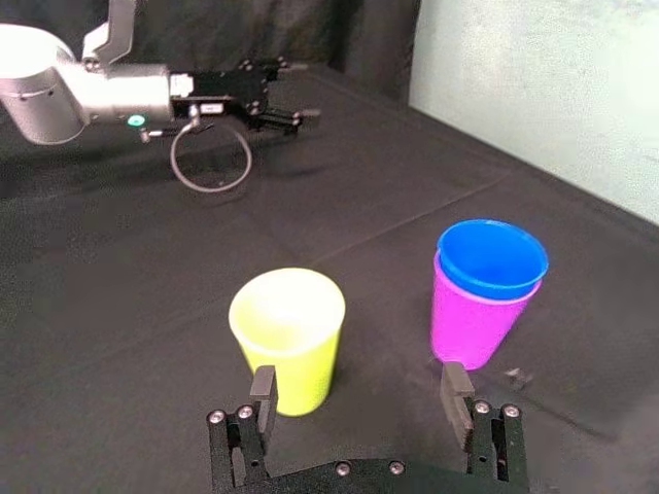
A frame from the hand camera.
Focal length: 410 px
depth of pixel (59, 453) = 9.6in
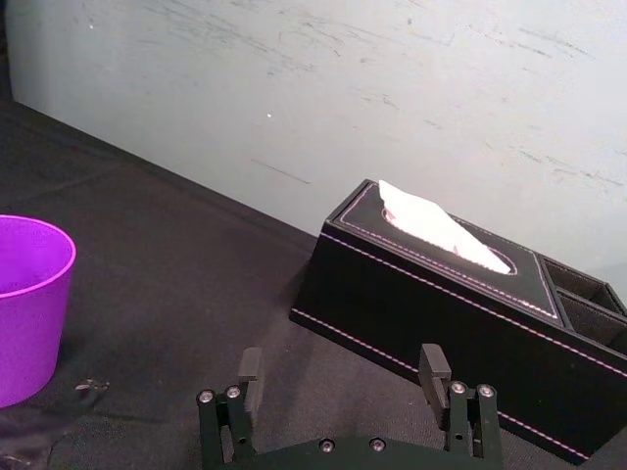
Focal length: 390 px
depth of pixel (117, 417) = 8.1in
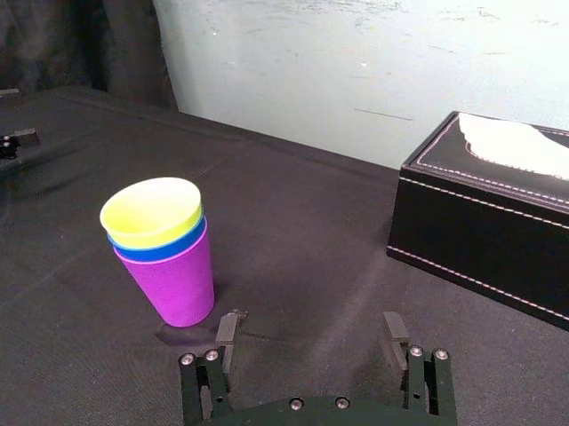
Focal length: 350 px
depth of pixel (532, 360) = 9.3in
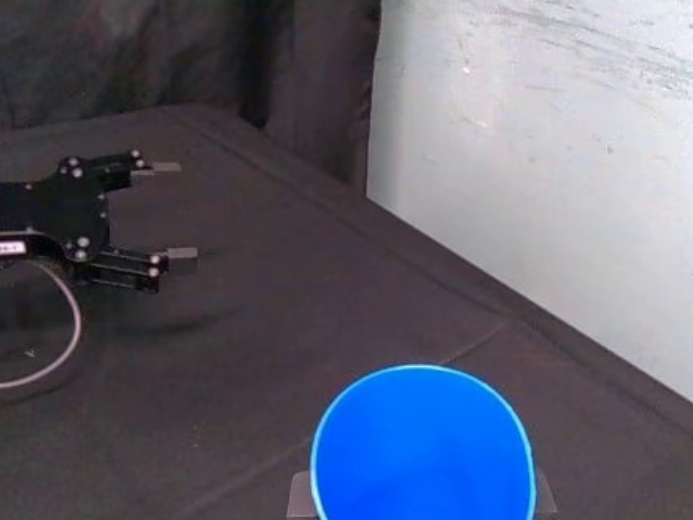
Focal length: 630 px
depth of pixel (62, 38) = 29.6in
